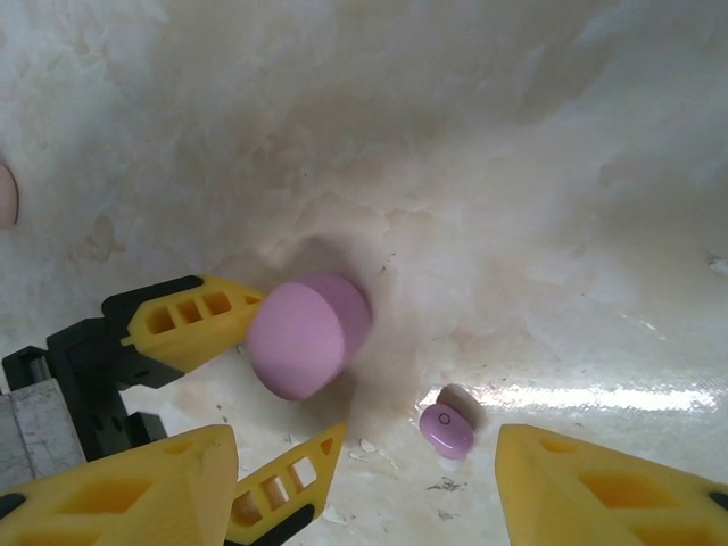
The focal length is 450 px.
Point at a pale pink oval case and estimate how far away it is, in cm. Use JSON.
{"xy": [312, 324], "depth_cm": 16.7}
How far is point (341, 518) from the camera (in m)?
0.228
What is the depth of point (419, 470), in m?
0.191
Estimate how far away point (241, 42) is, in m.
0.181
